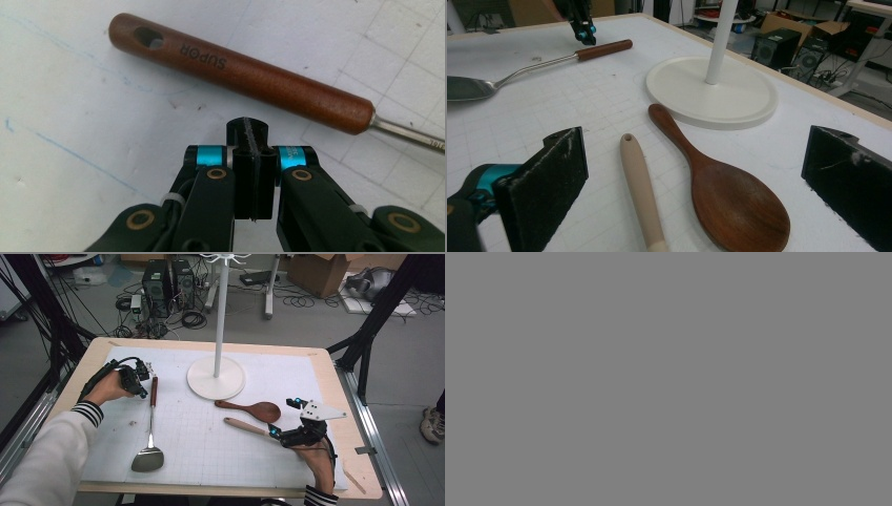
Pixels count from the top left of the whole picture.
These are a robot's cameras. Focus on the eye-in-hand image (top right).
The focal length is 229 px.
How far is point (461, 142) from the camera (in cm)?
24.7
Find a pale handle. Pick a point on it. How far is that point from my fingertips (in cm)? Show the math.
Where the fingertips would meet: at (687, 139), depth ~ 11.2 cm
Pale handle: at (640, 189), depth ~ 19.8 cm
Forward = object depth - fingertip depth = 19.8 - 11.2 = 8.6 cm
Right of the fingertips ~ -3.4 cm
Down from the fingertips ~ 4.9 cm
Straight-line distance = sqrt(forward**2 + right**2 + down**2) = sqrt(8.6**2 + (-3.4)**2 + 4.9**2) = 10.5 cm
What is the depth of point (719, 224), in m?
0.180
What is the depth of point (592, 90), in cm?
34.5
